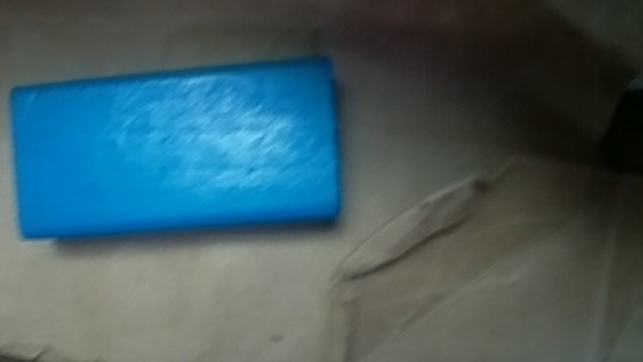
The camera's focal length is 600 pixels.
What is the longest dimension of the blue block at pixel (x=175, y=146), in centimetres? roughly 6.1cm
Would a ruler show the blue block at pixel (x=175, y=146) as wider than 4cm? Reply YES or NO. NO
What's the depth to the blue block at pixel (x=175, y=146), in centimetres? roughly 11.0cm
